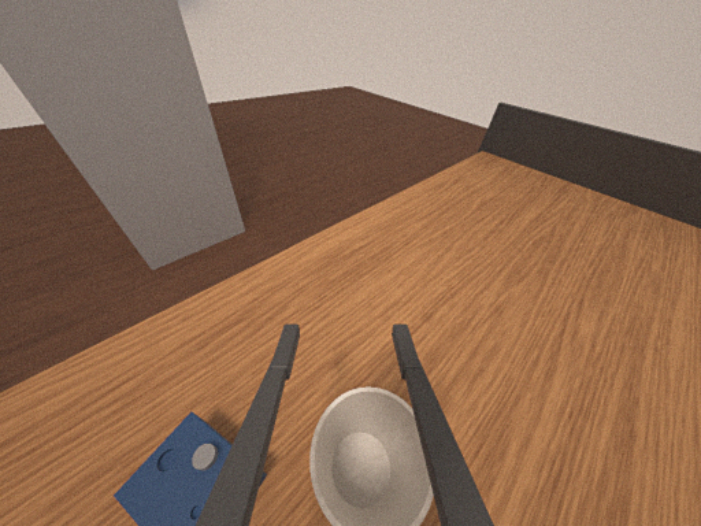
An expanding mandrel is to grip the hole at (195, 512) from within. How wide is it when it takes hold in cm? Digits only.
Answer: 0.7
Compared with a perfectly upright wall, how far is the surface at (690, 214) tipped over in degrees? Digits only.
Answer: 0
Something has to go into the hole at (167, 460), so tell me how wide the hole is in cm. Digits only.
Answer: 1.3
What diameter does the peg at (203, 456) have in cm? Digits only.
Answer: 1.5
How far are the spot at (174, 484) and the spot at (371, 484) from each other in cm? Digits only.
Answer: 14.7
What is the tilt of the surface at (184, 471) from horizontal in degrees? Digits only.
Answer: 0
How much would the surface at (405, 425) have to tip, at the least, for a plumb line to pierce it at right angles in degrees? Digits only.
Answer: 81
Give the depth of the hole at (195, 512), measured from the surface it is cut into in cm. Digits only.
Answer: 0.4
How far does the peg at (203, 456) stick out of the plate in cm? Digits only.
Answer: 0.8
